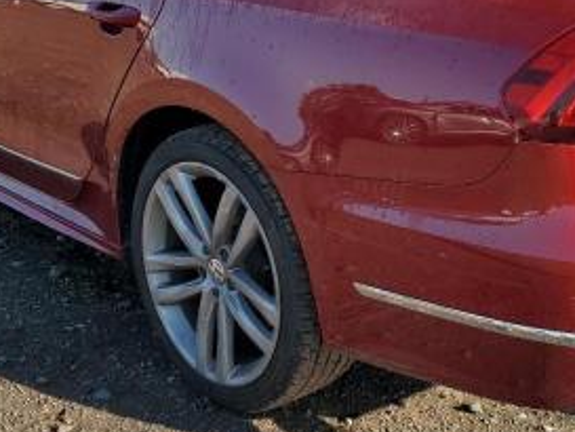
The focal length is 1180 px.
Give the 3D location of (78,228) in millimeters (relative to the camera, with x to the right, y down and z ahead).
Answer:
(-643, 37, 3739)

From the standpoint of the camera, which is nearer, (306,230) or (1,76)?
(306,230)

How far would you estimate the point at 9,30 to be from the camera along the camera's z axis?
382 centimetres

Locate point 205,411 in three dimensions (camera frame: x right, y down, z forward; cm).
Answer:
(-22, 54, 333)

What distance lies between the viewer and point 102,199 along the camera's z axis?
11.8 feet

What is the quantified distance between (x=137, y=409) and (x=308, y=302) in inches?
28.6

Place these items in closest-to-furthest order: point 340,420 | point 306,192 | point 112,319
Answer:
point 306,192
point 340,420
point 112,319

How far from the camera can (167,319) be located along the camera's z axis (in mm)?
3446

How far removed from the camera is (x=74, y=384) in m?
3.50

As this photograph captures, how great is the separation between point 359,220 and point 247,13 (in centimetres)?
61

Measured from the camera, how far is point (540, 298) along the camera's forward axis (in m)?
2.36

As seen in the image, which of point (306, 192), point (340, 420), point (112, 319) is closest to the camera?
point (306, 192)

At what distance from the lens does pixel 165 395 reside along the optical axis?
135 inches

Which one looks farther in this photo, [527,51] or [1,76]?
[1,76]

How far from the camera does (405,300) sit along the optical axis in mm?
2621

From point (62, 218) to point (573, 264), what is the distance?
6.47ft

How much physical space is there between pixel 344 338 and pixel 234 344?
20.4 inches

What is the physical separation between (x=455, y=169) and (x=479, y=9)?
1.11ft

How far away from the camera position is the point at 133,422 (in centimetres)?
329

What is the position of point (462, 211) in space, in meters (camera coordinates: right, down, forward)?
(0.36, -0.01, 2.45)

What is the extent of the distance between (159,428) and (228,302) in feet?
1.29

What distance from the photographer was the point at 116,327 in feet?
12.6
